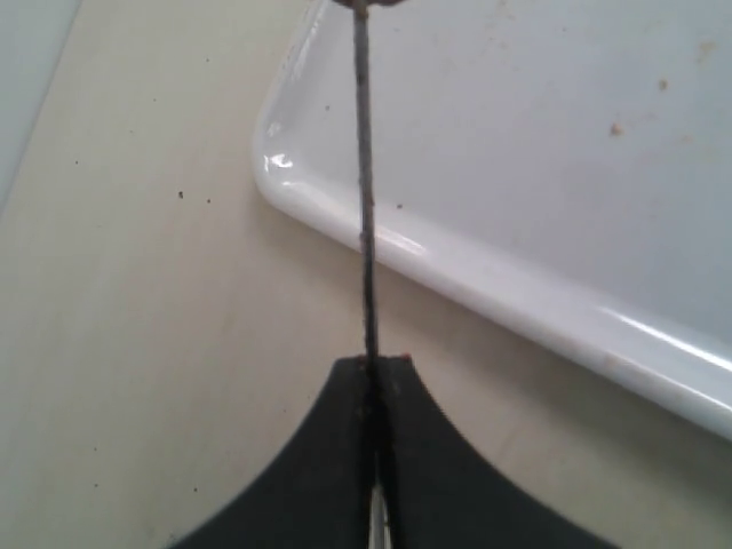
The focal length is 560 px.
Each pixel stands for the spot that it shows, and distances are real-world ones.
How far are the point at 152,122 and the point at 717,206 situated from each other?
0.245 metres

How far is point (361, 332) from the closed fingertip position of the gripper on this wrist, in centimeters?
7.5

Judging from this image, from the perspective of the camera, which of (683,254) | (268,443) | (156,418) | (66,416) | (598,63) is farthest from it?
(66,416)

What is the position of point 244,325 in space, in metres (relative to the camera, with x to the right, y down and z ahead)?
(-0.048, 0.030, 0.225)

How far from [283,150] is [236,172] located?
30mm

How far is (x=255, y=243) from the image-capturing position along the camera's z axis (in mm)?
230

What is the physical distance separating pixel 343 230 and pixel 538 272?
0.069 meters

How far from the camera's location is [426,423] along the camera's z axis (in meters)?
0.088

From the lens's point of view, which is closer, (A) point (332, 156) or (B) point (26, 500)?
(A) point (332, 156)

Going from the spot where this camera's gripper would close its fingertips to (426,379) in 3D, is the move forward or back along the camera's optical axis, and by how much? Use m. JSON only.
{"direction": "forward", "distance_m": 0.059}

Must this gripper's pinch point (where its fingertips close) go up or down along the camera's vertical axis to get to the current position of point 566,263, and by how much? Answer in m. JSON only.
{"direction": "up", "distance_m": 0.028}

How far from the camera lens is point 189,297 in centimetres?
24.5

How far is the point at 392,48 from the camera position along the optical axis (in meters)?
0.209

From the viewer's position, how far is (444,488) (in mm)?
70

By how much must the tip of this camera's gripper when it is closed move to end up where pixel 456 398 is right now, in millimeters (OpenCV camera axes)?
(27, 14, 52)

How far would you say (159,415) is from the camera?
0.789ft

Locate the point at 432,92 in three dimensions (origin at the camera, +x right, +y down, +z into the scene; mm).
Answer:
(24, -55, 196)

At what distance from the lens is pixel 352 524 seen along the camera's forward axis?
0.063m

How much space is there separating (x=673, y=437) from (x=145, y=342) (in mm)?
208

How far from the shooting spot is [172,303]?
0.250m

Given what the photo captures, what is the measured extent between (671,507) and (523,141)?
0.106m

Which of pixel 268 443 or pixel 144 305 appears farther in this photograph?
pixel 144 305

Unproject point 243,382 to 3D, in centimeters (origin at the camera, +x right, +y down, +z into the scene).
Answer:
(-4.7, 5.2, 21.9)

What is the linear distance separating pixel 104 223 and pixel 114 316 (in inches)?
1.99

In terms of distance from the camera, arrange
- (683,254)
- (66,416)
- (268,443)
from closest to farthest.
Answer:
(683,254) → (268,443) → (66,416)

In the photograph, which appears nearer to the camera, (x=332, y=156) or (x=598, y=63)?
(x=598, y=63)

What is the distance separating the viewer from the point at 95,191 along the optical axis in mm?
299
